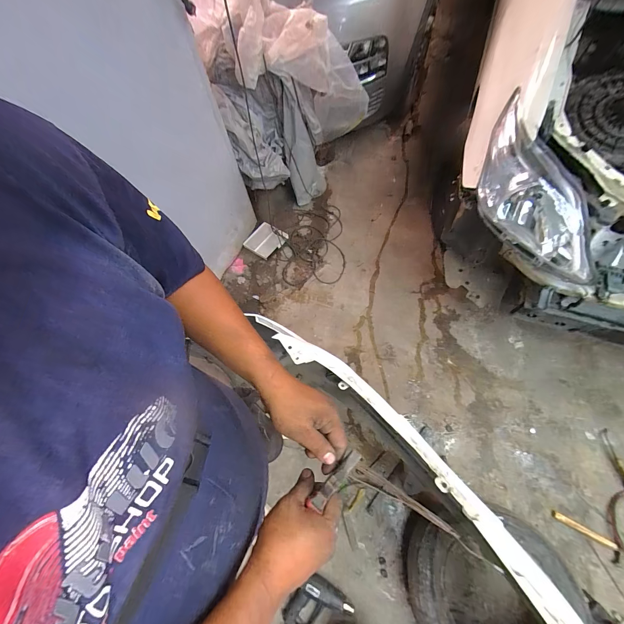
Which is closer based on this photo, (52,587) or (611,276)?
(52,587)

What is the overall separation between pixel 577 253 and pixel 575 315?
0.364 m

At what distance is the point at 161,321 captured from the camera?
25.4 centimetres

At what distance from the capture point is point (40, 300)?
176mm

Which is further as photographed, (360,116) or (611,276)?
(360,116)

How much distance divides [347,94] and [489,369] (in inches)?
63.66

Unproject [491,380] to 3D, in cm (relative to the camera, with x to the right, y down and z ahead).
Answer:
(85.9, 32.9, 138.9)

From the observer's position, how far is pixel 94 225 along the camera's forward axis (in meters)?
0.217

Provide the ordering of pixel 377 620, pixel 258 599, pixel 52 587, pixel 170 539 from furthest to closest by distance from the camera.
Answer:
1. pixel 377 620
2. pixel 258 599
3. pixel 170 539
4. pixel 52 587

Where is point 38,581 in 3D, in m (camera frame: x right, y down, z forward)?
(-0.157, 0.155, 0.167)

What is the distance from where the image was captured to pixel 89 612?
0.193 metres

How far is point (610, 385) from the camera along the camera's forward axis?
1.334 metres

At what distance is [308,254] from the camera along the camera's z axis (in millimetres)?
1730

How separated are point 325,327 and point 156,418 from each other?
1314mm

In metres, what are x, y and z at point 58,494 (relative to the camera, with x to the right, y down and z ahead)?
(-0.145, 0.104, 0.165)

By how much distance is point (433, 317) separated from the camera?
5.049 feet

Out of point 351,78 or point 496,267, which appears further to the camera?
point 351,78

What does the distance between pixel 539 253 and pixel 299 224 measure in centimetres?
122.7

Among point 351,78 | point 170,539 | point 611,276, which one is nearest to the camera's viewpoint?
point 170,539

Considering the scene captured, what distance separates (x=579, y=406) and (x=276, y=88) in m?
2.022

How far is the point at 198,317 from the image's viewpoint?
38.5 centimetres

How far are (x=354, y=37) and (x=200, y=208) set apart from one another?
57.69 inches

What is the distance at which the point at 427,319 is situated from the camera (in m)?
1.536
